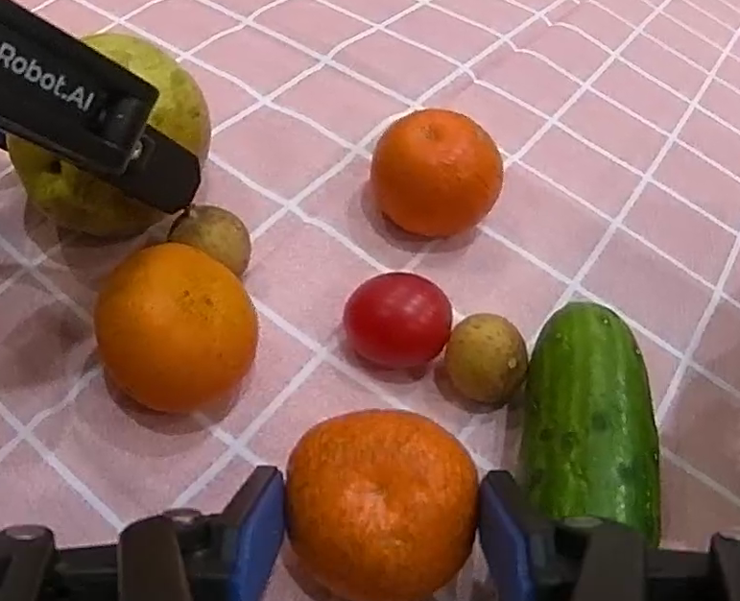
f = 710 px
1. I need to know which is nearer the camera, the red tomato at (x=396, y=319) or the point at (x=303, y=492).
point at (x=303, y=492)
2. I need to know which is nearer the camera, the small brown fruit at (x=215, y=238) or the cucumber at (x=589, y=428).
cucumber
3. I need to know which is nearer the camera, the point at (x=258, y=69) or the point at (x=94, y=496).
point at (x=94, y=496)
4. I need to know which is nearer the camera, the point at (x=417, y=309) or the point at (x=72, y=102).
point at (x=72, y=102)
